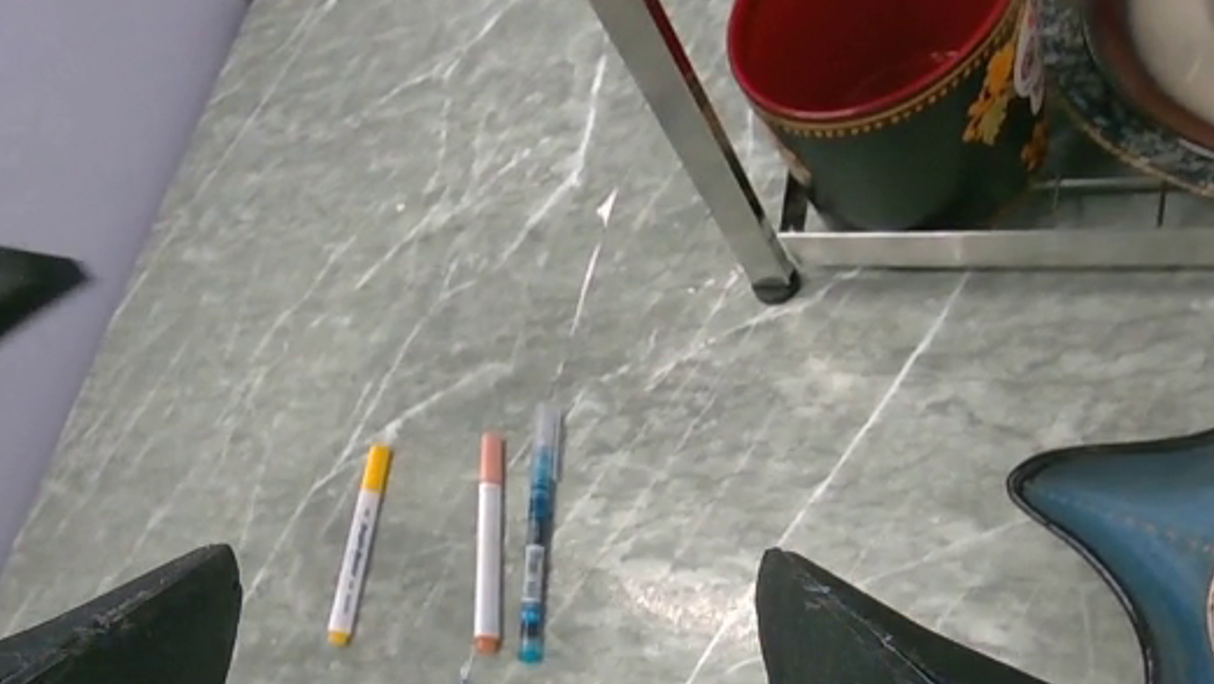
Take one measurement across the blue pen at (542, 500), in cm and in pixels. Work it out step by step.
Real span ~ 13.9 cm
Opposite edges: (532, 662), (548, 407)
Apparent span = sqrt((548 - 532)**2 + (662 - 407)**2) = 256 px
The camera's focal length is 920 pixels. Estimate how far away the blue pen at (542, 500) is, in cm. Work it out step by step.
Distance = focal length * real span / apparent span = 920 * 13.9 / 256 = 50.0 cm
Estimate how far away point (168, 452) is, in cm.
69.9
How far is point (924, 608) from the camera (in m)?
0.370
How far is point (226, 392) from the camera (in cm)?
68.7
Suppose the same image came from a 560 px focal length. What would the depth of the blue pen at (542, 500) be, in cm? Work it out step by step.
Distance = focal length * real span / apparent span = 560 * 13.9 / 256 = 30.4 cm
